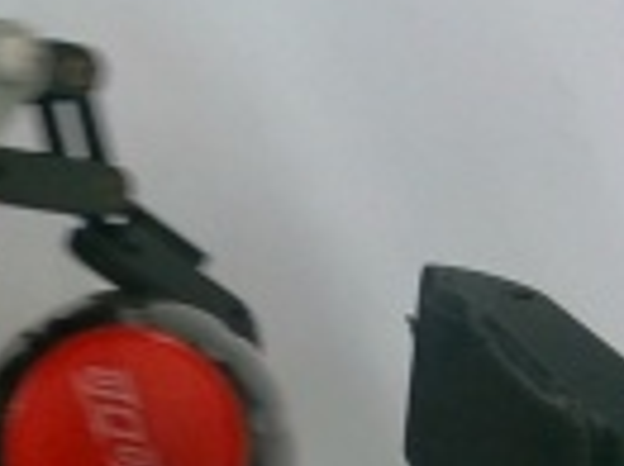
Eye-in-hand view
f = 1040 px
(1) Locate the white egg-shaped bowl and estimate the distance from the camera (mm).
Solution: The camera can't see the white egg-shaped bowl from here.
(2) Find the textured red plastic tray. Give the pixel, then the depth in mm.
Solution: I don't see the textured red plastic tray anywhere in the frame.
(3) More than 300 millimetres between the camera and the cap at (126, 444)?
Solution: no
